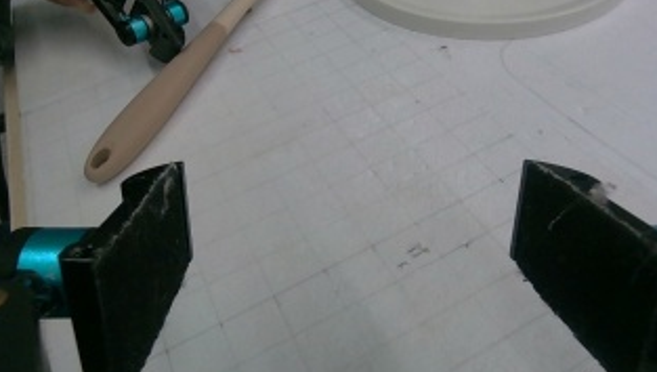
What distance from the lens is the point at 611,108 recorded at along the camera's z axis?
24.2cm

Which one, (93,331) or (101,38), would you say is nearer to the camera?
(93,331)

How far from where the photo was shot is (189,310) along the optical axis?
193mm

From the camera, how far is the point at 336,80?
276 mm

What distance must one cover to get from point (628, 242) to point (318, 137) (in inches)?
7.37

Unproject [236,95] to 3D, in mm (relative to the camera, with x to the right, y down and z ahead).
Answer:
(-57, -56, 277)

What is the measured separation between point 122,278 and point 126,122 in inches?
7.87

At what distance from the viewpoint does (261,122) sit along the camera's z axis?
0.853 ft

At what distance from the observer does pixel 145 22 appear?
10.77 inches

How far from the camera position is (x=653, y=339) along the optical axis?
70mm

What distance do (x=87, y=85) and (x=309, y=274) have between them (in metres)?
0.21

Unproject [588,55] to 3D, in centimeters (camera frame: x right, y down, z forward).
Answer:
(15.1, -7.6, 27.0)

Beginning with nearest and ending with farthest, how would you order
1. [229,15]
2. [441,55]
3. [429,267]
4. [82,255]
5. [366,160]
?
[82,255]
[429,267]
[366,160]
[441,55]
[229,15]

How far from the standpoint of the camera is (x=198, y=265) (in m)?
0.21

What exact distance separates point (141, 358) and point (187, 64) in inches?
9.23

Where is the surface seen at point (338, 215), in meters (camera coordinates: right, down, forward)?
(0.005, 0.014, 0.216)

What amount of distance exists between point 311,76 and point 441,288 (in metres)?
0.15

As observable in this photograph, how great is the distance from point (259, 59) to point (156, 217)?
9.04 inches

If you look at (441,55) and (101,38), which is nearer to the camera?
(441,55)

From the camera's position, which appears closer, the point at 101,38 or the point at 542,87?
the point at 542,87

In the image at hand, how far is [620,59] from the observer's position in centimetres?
26.5

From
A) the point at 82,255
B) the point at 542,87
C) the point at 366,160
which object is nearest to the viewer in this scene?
the point at 82,255

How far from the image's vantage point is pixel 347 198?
22.2cm
